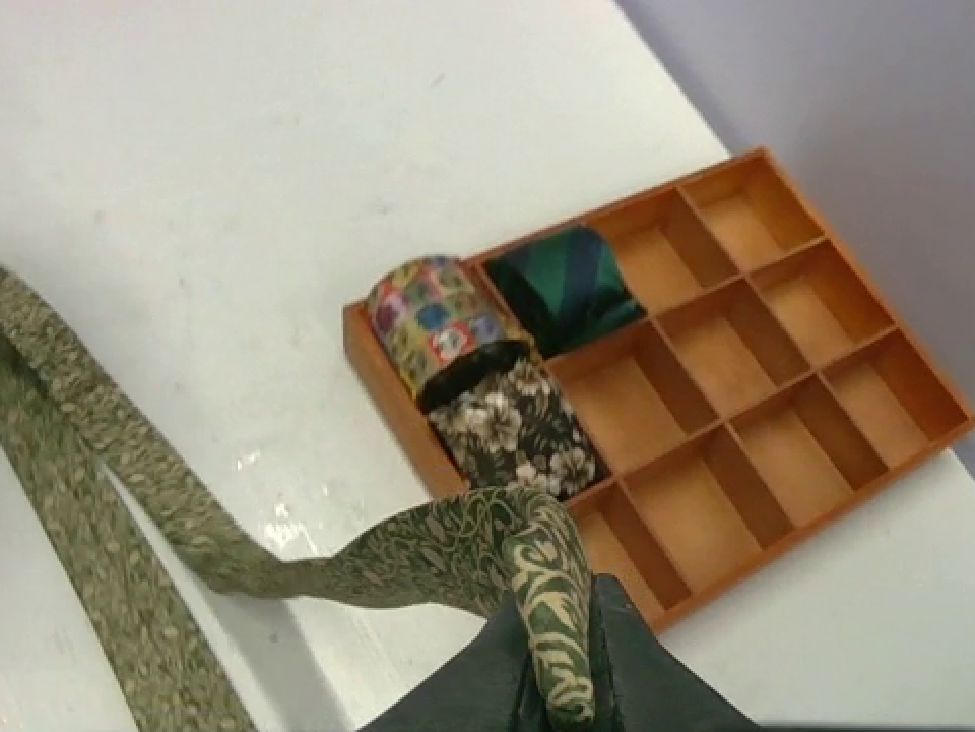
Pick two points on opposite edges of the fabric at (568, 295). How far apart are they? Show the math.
Physical span ~ 7.1 cm
Opposite edges: (536, 240), (594, 338)
Span in pixels = sqrt((594 - 536)**2 + (338 - 240)**2) = 114 px
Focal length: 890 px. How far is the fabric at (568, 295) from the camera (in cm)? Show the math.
Depth = focal length * physical span / span in pixels = 890 * 7.1 / 114 = 55.4 cm
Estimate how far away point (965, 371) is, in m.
0.621
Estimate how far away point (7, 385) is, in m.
0.505
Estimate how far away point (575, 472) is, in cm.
51.2
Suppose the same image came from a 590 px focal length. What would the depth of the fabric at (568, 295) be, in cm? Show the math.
Depth = focal length * physical span / span in pixels = 590 * 7.1 / 114 = 36.7 cm
